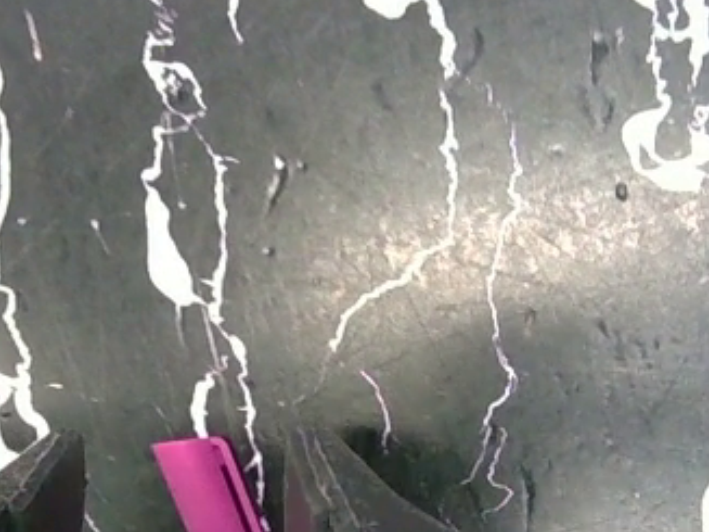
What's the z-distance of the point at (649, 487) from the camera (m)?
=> 0.165 m
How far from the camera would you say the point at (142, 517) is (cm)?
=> 18.0 cm
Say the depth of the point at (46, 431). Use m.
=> 0.186 m
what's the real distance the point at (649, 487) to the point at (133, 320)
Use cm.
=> 11.0 cm
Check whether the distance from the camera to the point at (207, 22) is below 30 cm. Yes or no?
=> Yes
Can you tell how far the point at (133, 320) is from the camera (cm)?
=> 18.4 cm
